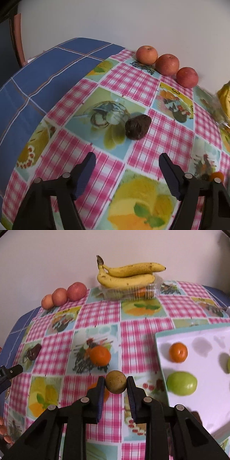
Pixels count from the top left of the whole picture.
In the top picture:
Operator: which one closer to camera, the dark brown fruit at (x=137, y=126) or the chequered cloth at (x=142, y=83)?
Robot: Closer: the dark brown fruit
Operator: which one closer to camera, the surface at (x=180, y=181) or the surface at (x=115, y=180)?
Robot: Closer: the surface at (x=180, y=181)
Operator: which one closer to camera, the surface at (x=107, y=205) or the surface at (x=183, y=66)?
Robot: Closer: the surface at (x=107, y=205)
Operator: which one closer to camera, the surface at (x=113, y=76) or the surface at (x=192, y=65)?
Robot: Closer: the surface at (x=113, y=76)
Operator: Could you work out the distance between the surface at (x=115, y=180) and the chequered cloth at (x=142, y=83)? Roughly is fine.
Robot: Just about 9 in.
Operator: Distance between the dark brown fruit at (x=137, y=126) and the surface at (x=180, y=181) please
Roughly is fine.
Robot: I get 4 in.
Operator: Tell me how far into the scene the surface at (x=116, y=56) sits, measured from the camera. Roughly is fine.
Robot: 13 in, roughly.
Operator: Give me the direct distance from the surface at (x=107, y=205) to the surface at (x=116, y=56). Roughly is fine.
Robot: 15 in or so.
